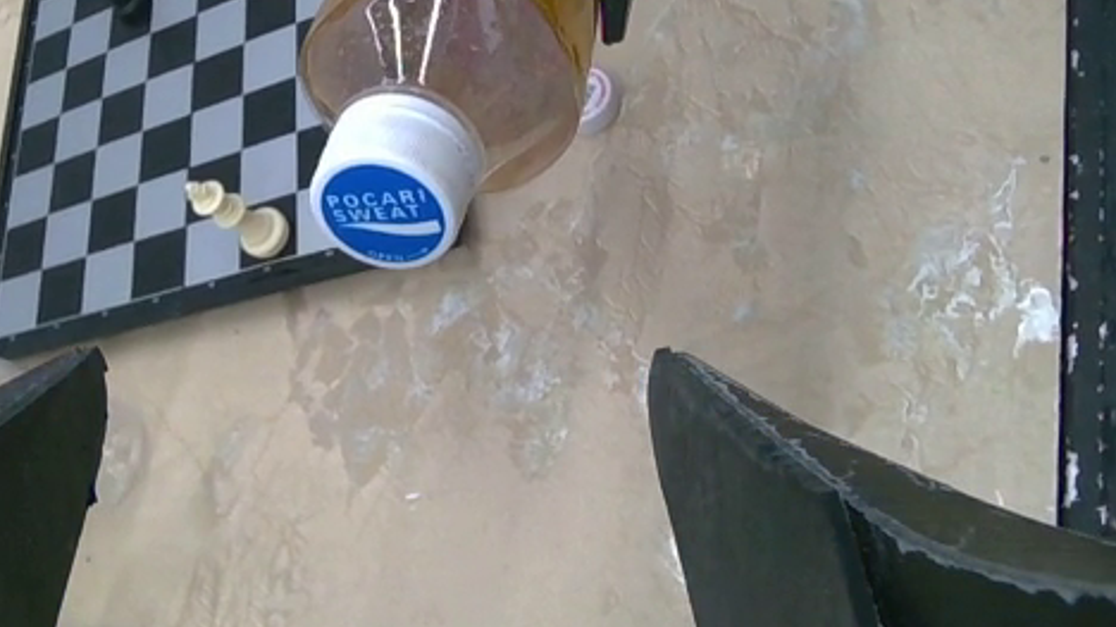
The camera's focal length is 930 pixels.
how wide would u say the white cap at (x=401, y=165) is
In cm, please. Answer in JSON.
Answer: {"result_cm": 2.9}
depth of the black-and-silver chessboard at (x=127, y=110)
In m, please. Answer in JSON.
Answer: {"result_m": 0.558}
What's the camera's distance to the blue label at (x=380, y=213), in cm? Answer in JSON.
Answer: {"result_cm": 17.7}
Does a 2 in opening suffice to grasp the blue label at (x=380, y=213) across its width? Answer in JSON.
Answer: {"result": true}
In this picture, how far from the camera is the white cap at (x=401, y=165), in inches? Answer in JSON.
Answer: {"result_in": 6.7}
